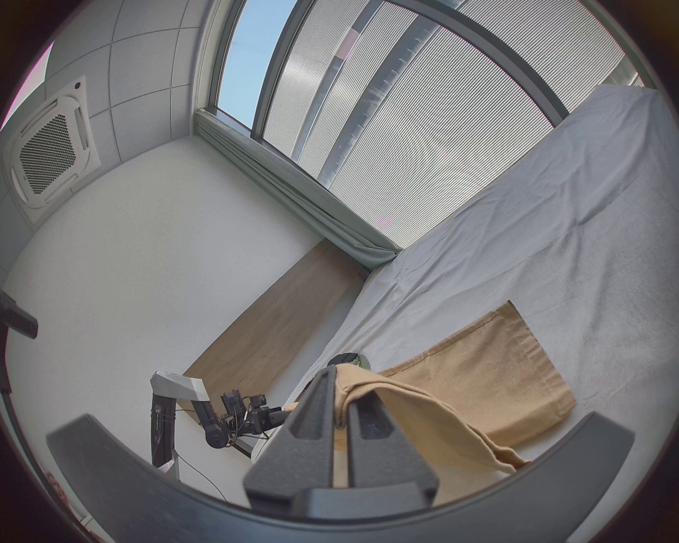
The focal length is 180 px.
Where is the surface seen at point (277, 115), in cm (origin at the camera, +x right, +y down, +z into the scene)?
(-49.5, -127.9, 117.5)

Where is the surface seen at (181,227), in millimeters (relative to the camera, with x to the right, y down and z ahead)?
(-1095, -315, 1024)

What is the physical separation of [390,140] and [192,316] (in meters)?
1.54

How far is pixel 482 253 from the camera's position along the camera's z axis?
45.1 centimetres

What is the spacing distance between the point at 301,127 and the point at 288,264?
41.11 inches

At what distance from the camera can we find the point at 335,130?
41.59 inches

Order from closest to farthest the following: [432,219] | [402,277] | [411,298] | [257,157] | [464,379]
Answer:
[464,379] → [411,298] → [402,277] → [432,219] → [257,157]

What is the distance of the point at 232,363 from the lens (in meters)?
0.82

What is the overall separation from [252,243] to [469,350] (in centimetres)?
131.9

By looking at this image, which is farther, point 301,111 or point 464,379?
point 301,111

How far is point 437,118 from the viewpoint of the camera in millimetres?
732

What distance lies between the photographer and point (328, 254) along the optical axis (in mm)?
1423

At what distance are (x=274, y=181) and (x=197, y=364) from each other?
134.2 centimetres

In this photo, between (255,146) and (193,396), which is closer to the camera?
(193,396)

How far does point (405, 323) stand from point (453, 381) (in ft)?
0.99

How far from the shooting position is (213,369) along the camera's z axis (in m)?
0.77

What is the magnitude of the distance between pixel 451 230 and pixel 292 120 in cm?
137.2

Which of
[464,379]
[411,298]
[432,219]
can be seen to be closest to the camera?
[464,379]

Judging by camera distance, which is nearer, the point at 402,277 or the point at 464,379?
the point at 464,379

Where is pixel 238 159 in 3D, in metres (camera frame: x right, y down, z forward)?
(-0.894, -1.006, 1.355)

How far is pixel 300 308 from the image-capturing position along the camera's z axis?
113.3 centimetres

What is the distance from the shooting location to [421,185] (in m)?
0.99

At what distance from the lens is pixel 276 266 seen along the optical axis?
1.22 meters
